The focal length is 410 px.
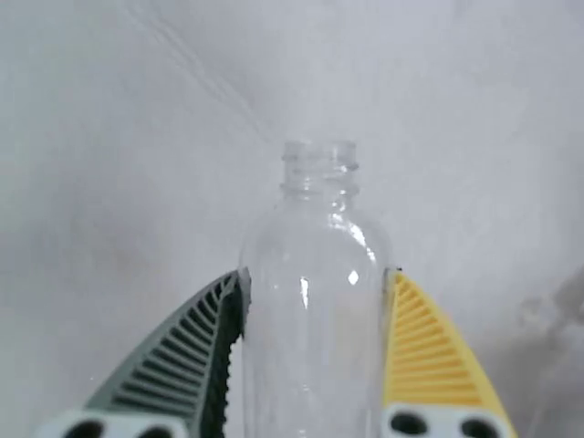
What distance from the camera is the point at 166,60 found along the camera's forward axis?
9.98 inches

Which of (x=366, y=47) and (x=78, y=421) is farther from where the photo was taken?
(x=366, y=47)

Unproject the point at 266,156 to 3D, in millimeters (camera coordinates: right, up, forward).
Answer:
(-15, 40, 248)

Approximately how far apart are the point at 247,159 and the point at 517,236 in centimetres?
16.7

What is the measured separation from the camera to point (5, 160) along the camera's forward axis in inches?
9.67

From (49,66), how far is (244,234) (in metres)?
0.158

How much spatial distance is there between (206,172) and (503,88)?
189 mm

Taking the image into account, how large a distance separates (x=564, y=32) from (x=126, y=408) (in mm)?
314

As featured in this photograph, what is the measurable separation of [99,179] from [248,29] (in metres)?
0.129

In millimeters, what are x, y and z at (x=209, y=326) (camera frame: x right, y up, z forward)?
(-22, -28, 111)

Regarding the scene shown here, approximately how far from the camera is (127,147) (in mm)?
247

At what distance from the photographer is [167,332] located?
0.346 feet

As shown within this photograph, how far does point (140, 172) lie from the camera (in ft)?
0.806

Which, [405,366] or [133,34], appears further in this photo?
[133,34]

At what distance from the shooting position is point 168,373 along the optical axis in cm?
9.5

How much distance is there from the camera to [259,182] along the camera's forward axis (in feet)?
0.807

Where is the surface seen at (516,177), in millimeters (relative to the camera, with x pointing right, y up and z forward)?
(135, 27, 249)

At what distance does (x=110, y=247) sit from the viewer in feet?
0.789

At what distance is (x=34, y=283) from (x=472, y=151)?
0.882ft

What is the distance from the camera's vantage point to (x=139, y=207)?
0.798 ft
